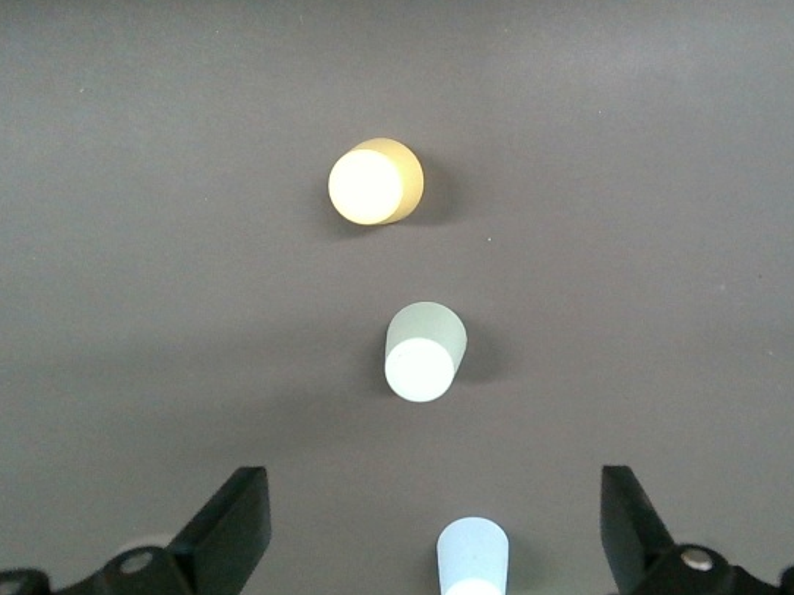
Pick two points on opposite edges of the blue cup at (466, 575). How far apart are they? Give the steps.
Actual span ≈ 6.6 cm
Opposite edges: (438, 575), (507, 575)
Span in pixels = 507 - 438 = 69 px
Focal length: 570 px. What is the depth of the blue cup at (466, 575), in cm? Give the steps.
Depth = focal length × actual span / span in pixels = 570 × 6.6 / 69 = 54.5 cm
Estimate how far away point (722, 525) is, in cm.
59.9
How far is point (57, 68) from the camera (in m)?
0.49
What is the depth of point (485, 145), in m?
0.51
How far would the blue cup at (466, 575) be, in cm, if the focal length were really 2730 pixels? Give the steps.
Depth = focal length × actual span / span in pixels = 2730 × 6.6 / 69 = 261.1 cm
